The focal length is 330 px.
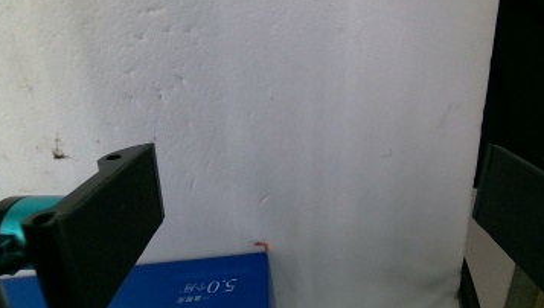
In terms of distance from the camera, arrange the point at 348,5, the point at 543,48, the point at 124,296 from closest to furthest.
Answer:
the point at 348,5 < the point at 124,296 < the point at 543,48

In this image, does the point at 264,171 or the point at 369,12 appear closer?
the point at 369,12

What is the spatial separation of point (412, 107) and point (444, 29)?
0.05m

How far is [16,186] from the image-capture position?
0.672 feet

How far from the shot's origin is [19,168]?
0.20 metres

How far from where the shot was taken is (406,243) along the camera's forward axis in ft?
0.75

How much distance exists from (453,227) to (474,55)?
0.385 ft

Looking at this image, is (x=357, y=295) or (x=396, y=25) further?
(x=357, y=295)

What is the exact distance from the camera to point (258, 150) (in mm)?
202

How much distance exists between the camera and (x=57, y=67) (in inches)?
7.15

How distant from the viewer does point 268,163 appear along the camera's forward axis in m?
0.20

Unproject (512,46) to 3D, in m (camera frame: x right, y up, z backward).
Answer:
(0.184, 0.082, -0.241)

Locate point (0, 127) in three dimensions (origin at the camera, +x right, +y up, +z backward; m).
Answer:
(-0.152, 0.015, -0.192)

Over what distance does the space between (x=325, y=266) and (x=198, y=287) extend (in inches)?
3.47

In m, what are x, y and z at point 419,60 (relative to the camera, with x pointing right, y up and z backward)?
(0.085, 0.054, -0.186)

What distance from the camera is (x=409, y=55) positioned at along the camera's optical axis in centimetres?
18.5

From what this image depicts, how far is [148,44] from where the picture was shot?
0.18m

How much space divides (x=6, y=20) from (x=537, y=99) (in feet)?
1.17

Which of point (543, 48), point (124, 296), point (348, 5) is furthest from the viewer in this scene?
point (543, 48)

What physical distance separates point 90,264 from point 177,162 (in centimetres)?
13.6

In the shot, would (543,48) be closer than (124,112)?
No

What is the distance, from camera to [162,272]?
0.22 meters

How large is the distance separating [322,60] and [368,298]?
7.02 inches
